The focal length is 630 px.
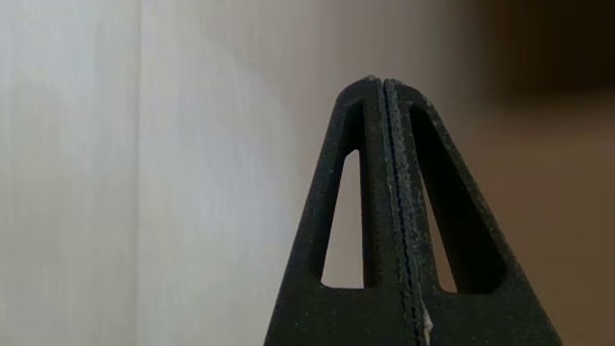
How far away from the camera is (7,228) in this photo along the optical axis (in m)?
0.18

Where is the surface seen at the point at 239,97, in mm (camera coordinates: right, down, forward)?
(-24, -27, 217)

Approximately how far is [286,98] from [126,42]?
6.0 centimetres

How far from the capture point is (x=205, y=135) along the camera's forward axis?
0.691 feet

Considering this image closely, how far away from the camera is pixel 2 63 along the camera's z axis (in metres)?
0.18

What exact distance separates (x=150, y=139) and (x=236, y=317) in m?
0.07

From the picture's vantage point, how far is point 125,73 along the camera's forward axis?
0.646 ft

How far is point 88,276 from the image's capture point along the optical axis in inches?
7.47

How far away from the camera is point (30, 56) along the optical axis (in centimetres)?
18.3

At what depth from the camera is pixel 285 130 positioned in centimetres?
22.7

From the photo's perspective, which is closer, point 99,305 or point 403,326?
point 403,326

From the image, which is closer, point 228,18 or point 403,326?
point 403,326

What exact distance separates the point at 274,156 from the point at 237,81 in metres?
0.03

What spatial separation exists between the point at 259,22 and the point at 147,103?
2.02 inches

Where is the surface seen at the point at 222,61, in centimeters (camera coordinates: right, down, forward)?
(-2.9, -3.9, 21.4)

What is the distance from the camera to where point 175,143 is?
20.5cm

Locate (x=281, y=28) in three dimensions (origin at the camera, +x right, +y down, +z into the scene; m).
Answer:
(-0.010, -0.053, 0.228)

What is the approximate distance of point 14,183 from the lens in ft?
0.59

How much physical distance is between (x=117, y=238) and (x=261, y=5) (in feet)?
0.31

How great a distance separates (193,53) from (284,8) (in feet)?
0.14
